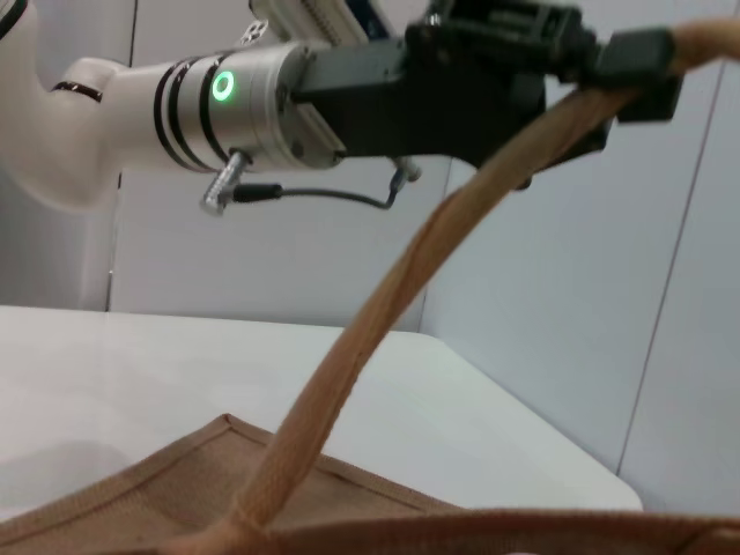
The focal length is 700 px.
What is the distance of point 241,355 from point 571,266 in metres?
0.308

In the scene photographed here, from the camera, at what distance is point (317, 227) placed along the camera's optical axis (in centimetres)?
77.2

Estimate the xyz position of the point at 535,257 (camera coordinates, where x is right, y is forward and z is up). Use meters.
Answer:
(0.148, 0.656, 0.020)

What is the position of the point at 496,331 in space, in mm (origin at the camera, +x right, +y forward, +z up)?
(119, 702, -52)

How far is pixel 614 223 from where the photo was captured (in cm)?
56.5

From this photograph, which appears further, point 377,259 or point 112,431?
point 377,259

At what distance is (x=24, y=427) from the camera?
1.470ft

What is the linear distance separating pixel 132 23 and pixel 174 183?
0.498ft

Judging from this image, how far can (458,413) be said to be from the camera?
592 mm

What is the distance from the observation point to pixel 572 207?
2.008 ft

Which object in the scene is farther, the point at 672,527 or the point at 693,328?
the point at 693,328

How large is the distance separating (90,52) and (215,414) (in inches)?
14.37

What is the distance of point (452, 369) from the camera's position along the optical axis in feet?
2.325

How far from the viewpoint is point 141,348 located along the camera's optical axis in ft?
2.053

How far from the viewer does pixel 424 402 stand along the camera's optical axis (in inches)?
23.66

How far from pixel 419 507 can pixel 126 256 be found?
438 millimetres

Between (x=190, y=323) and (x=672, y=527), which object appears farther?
(x=190, y=323)
